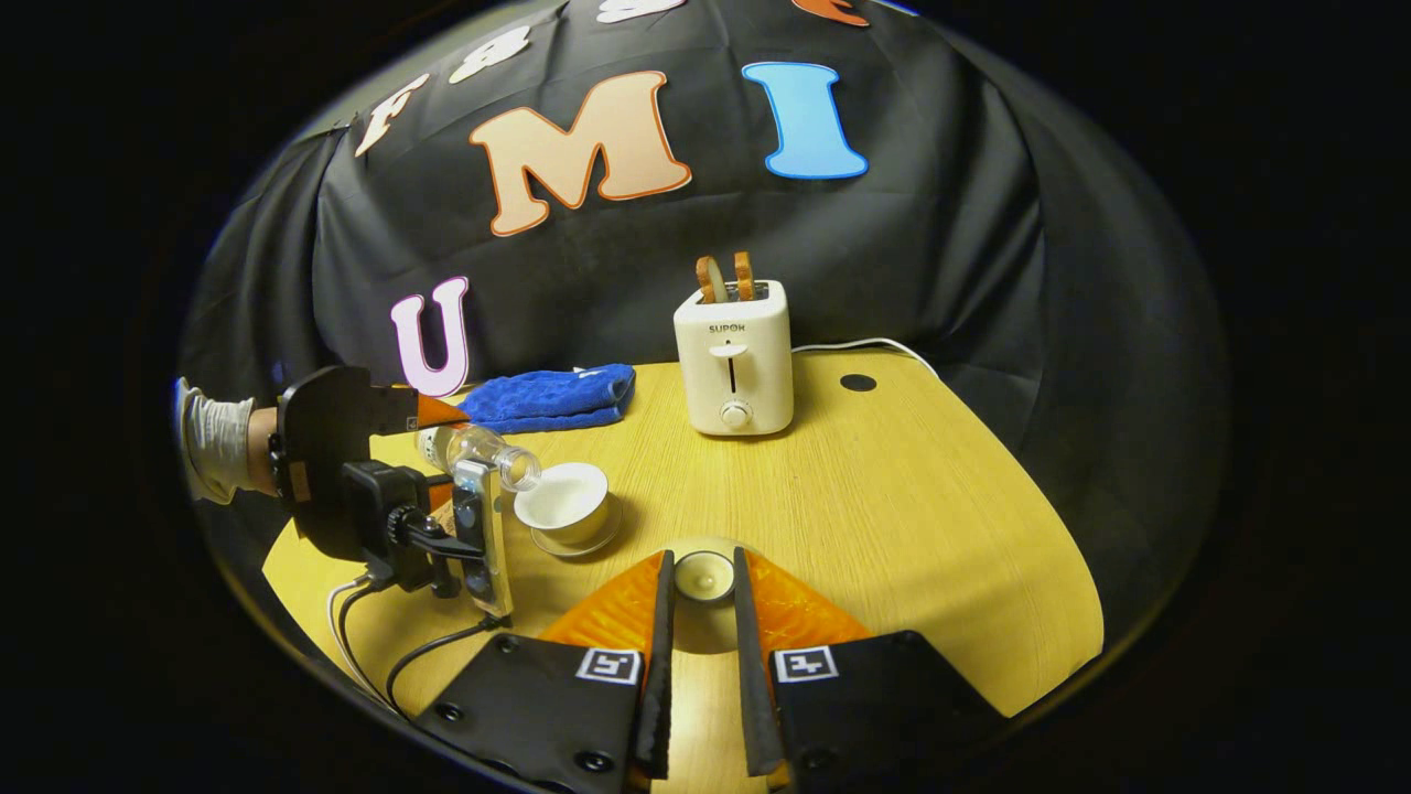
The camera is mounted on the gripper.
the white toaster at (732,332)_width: 0.12 m
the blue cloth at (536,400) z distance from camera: 0.52 m
